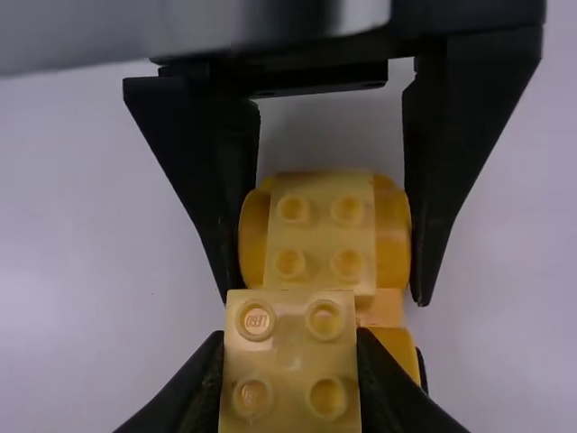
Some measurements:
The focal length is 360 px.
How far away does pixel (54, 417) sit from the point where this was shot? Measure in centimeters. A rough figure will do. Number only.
13

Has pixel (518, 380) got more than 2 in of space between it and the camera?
yes

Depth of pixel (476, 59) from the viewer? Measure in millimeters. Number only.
72

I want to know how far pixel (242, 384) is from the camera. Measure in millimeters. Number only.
79

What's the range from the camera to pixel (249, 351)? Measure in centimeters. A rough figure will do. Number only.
8

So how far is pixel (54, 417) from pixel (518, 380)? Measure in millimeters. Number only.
164

